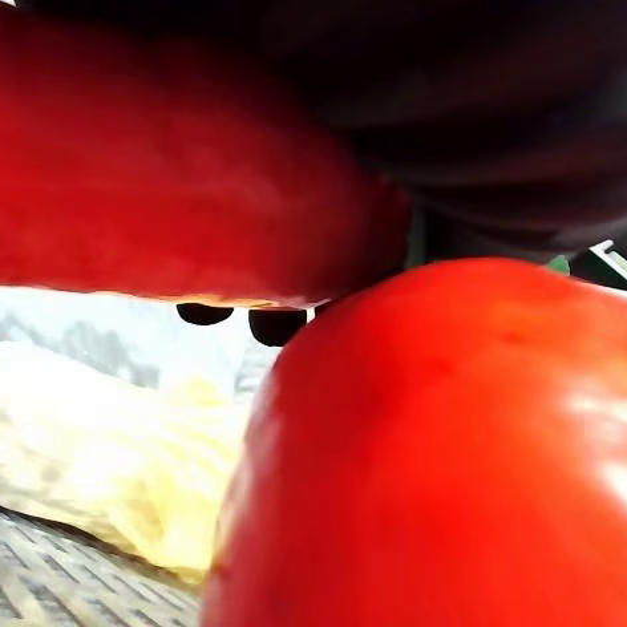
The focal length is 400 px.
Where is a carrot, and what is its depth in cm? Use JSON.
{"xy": [87, 189], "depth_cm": 5.6}
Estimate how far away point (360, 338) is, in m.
0.067
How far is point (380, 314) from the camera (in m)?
0.069
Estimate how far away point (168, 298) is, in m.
0.074
